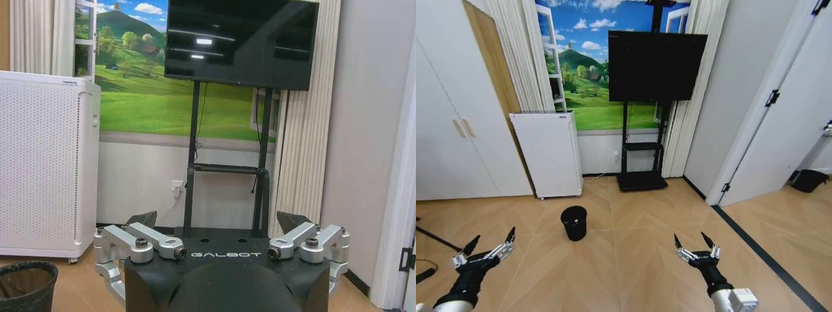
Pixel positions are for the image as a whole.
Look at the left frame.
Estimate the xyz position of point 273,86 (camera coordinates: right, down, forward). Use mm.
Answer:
(455, -475, 1676)

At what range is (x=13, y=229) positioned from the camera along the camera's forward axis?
139.9 cm

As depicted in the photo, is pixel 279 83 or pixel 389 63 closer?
pixel 389 63

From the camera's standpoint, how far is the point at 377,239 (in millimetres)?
1391

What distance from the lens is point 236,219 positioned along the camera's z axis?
2.028 m

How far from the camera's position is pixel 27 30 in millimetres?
1625

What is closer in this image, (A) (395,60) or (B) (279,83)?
(A) (395,60)

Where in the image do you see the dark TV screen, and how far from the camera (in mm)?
[240, 42], 1612 mm

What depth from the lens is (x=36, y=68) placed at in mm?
1647

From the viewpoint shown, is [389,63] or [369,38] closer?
[389,63]

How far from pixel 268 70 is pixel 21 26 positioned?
1610 mm

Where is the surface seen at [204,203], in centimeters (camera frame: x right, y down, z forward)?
(0.0, 35.3, 199.4)

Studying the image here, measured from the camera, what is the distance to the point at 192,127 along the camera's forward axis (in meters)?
1.779

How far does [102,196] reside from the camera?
193.6 centimetres

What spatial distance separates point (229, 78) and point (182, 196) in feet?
3.079

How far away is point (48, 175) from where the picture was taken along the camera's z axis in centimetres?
137.6

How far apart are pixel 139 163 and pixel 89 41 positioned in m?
0.944

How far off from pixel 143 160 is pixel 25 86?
868 millimetres
